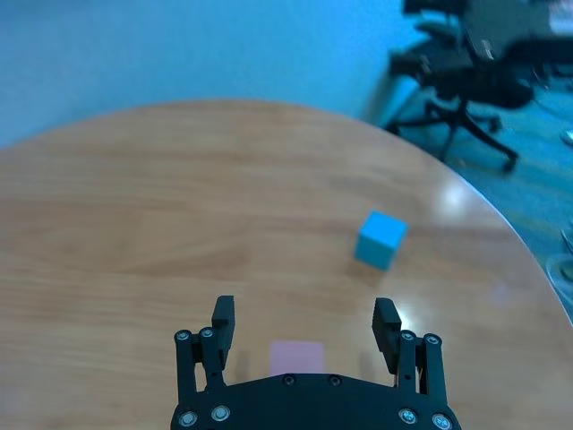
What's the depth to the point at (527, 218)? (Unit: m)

1.44

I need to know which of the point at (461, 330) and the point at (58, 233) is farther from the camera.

point at (58, 233)

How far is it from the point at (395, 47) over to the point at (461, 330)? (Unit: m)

1.54

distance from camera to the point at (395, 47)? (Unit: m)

1.50

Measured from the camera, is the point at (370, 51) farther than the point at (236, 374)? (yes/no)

Yes.

